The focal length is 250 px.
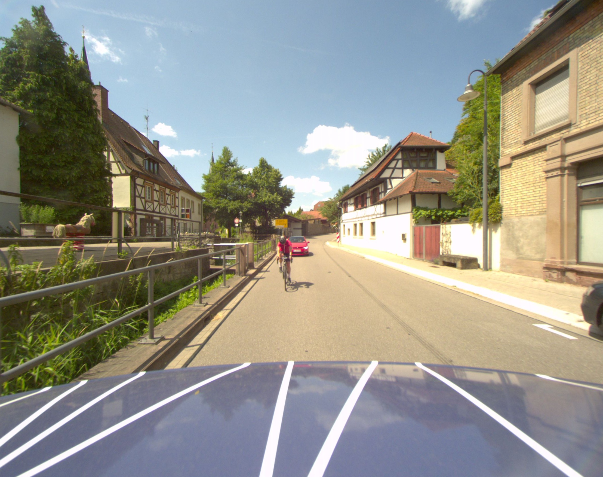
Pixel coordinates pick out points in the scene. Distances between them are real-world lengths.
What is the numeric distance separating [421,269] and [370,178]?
36.9 feet

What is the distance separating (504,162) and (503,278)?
3.88 metres

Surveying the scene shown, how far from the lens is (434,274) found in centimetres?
967

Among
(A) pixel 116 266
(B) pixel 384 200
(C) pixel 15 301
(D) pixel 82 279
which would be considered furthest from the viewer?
(B) pixel 384 200

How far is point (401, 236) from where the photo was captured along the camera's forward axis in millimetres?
15720

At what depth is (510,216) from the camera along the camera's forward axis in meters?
8.55

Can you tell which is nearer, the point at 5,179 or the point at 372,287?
the point at 372,287

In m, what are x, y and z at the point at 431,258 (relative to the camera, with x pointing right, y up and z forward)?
(6.65, -1.04, 13.09)

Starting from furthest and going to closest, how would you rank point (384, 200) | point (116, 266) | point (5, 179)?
point (384, 200)
point (5, 179)
point (116, 266)

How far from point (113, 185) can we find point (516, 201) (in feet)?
79.7

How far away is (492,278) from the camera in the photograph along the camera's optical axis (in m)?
8.79

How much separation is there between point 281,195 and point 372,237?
27241 mm

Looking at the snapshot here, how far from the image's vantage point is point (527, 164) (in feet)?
26.0

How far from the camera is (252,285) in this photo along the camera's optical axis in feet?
27.5

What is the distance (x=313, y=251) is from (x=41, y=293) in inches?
782

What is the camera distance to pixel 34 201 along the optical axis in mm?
12205

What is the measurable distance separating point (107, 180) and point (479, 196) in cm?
2158

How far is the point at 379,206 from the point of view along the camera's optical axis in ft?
63.2

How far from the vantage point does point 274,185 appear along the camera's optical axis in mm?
43584

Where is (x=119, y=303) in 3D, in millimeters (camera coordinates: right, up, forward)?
(-3362, -1187, 4428)

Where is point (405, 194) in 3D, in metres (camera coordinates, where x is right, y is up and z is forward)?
(6.11, 2.61, 14.87)

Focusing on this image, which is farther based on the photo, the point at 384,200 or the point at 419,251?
the point at 384,200

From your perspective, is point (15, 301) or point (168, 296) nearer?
point (15, 301)
